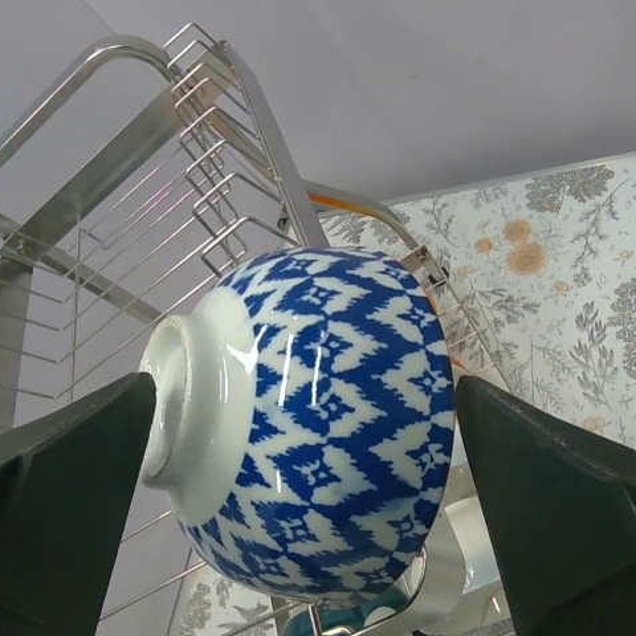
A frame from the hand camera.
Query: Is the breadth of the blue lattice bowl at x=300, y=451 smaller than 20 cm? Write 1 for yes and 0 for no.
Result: 1
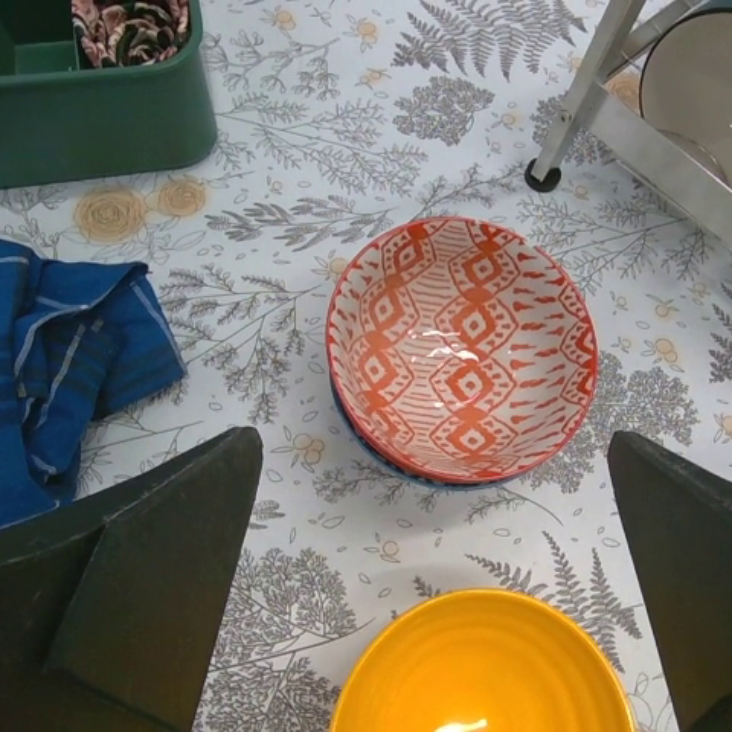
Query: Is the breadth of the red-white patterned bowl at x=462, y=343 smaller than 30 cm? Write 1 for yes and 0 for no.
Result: 1
